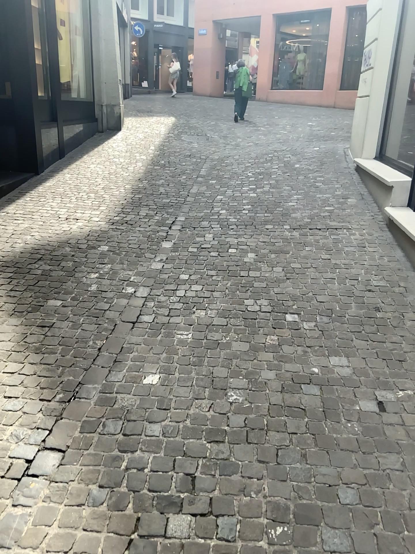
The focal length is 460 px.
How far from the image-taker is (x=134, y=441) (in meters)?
2.12

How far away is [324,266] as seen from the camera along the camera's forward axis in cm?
401

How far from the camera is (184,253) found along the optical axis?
14.2 ft

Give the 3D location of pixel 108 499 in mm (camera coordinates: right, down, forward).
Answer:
(-389, 903, 1817)

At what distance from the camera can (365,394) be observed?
8.11 feet

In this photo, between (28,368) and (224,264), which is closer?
(28,368)

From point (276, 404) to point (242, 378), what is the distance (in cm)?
28

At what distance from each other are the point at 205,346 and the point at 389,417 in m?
1.14

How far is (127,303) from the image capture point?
3.44 metres

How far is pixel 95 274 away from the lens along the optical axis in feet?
12.6

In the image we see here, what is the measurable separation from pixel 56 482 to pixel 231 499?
0.72 metres

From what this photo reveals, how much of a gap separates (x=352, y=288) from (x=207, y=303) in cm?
116

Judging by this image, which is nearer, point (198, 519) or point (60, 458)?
point (198, 519)

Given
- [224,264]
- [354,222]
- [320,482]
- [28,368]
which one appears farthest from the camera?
[354,222]

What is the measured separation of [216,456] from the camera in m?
2.04

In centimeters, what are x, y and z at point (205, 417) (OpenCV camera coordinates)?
(-1, 73, 228)

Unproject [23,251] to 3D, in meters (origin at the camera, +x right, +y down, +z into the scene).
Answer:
(-1.68, -0.18, 4.24)

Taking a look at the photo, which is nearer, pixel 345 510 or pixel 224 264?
pixel 345 510

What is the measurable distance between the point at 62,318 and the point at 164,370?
3.08ft

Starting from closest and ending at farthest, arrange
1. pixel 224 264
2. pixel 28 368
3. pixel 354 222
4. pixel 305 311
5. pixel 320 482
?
pixel 320 482 < pixel 28 368 < pixel 305 311 < pixel 224 264 < pixel 354 222

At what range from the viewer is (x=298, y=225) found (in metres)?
4.96

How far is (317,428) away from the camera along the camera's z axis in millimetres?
2215

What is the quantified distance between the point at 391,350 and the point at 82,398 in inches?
73.6
